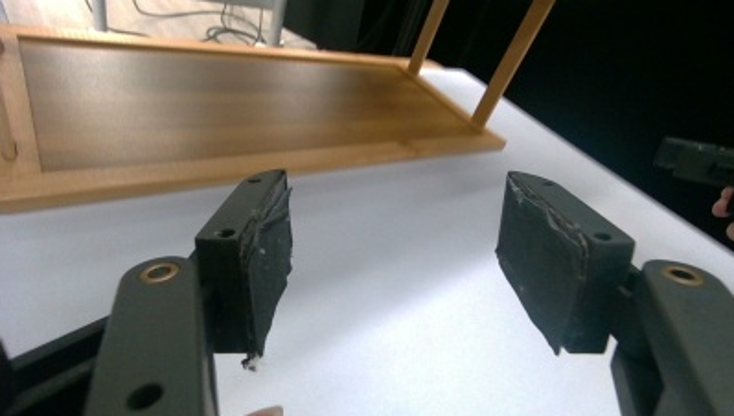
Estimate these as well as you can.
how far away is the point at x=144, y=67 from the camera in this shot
13.8 in
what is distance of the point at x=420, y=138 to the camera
16.7 in
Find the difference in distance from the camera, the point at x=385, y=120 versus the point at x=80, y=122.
6.4 in
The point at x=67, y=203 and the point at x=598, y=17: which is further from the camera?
the point at x=598, y=17
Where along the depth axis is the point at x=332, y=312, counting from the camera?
8.9 in
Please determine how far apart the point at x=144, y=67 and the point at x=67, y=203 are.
7.1 in
